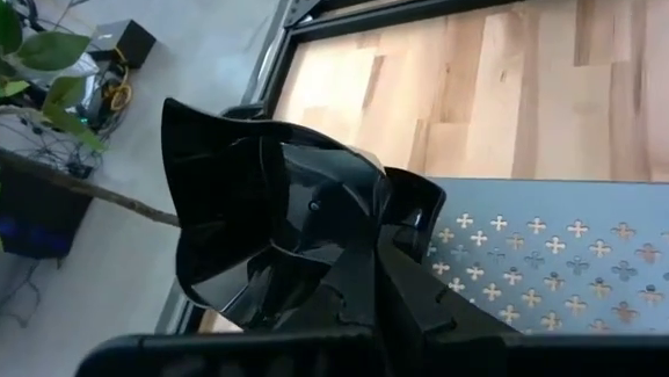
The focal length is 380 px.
The camera sees the glossy black mini plate at (259, 198) at a depth of 142 millimeters.
Looking through the camera, pixel (99, 94) is about 2625 millimeters away.
The picture puts the platform at (572, 245) at a depth of 160 millimeters.
